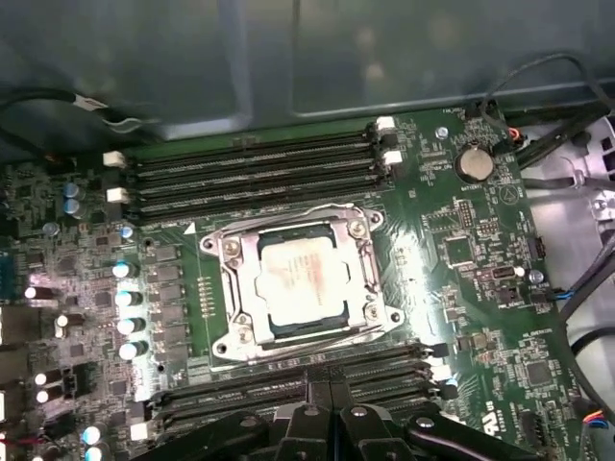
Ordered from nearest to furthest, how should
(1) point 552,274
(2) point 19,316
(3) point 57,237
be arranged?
(2) point 19,316 → (3) point 57,237 → (1) point 552,274

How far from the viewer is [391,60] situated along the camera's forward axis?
18.2cm

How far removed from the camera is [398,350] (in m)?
0.203

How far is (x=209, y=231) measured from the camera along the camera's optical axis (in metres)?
0.210

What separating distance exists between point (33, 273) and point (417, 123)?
23.2 cm

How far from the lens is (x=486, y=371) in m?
0.208

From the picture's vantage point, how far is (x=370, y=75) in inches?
7.54

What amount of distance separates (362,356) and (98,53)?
0.602 feet

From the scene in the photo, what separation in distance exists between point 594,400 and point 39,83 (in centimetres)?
30.7

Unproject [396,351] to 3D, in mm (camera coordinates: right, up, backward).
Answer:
(48, -62, -203)

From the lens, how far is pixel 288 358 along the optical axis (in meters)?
0.199

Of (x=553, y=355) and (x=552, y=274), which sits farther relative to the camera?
(x=552, y=274)

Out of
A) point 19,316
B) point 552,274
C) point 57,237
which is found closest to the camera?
point 19,316

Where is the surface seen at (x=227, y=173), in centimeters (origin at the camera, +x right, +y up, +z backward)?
(-4.4, 3.4, -21.3)

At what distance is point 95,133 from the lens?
7.83 inches

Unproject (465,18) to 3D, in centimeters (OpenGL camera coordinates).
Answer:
(6.8, 9.2, -16.0)

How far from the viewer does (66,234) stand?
0.667 feet

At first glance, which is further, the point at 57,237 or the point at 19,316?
the point at 57,237

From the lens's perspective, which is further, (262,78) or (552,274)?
(552,274)

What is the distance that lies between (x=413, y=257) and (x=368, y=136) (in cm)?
7.4

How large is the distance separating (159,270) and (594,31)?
9.82 inches

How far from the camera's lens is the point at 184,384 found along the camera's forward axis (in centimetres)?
19.4

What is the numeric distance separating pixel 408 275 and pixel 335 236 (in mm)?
47
